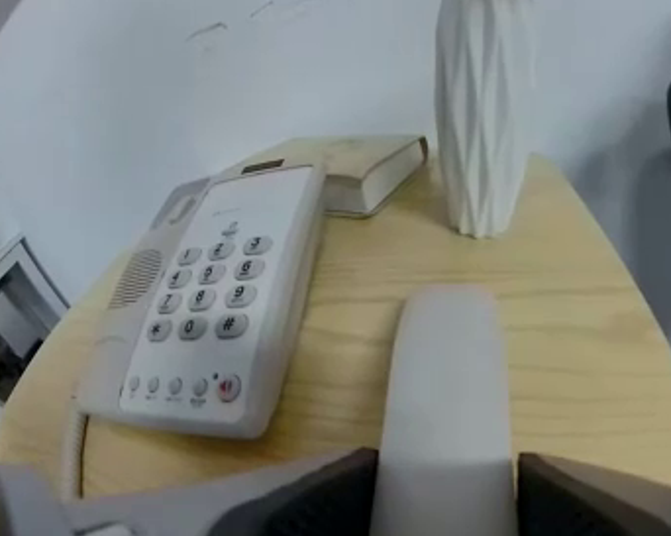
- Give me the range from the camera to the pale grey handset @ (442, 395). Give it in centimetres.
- 10.0 cm.
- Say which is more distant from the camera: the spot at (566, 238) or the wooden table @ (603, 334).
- The spot at (566, 238).
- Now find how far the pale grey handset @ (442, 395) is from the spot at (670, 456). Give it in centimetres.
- 11.8 cm.
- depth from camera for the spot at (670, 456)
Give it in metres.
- 0.059 m.
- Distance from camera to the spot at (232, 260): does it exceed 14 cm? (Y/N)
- Y.
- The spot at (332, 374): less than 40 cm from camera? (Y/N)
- Y.
